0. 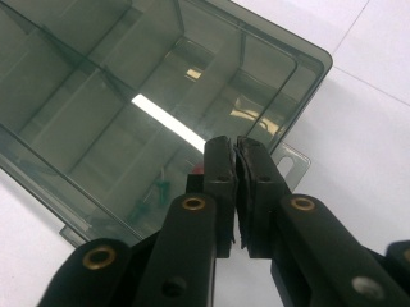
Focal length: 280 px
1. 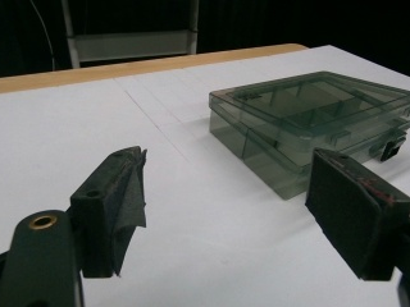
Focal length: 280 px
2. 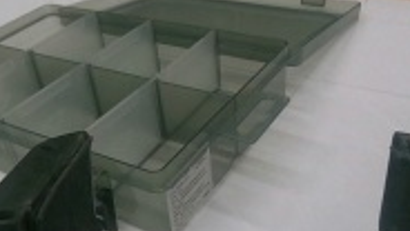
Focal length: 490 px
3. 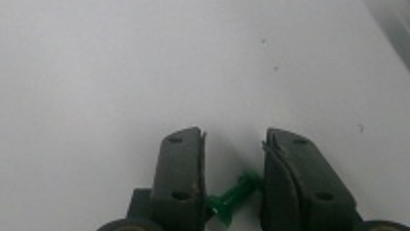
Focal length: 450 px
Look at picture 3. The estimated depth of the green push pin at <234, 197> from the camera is eleven centimetres.
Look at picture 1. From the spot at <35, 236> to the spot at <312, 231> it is twenty-seven centimetres.
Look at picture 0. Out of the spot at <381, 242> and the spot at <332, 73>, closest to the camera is the spot at <381, 242>.
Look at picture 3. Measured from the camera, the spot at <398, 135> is eleven centimetres away.
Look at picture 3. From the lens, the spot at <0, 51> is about twelve centimetres away.
